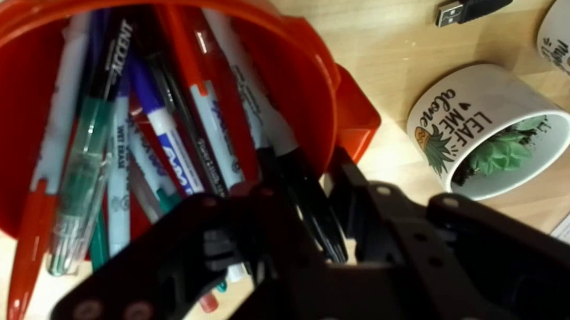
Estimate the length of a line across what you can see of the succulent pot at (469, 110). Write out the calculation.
Physical span ≈ 9.2 cm
Opposite edges: (453, 72), (527, 181)
Span in pixels = sqrt((527 - 453)^2 + (181 - 72)^2) = 132 px
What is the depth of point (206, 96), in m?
0.156
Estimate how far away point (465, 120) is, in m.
0.230
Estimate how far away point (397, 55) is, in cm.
23.7
